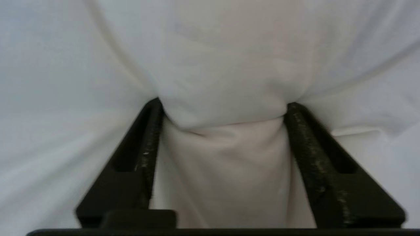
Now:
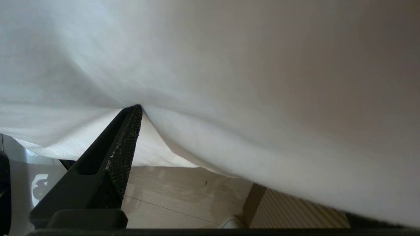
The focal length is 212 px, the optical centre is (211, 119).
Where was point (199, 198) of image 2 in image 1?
out of view
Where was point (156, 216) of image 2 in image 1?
out of view
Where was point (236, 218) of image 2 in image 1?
out of view
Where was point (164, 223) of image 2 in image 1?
out of view
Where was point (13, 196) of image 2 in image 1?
out of view
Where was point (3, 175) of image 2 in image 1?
out of view
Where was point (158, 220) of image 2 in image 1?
out of view
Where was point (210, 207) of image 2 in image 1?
out of view
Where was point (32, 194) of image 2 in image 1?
out of view
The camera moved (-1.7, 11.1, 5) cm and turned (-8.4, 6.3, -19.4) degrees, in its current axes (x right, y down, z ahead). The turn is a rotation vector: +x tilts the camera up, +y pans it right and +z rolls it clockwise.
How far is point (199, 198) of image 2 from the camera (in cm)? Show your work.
In image 1: out of view, so can't triangulate
Estimated depth: about 69.0 cm
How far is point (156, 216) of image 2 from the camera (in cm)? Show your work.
In image 1: out of view, so can't triangulate
Estimated depth: about 69.5 cm
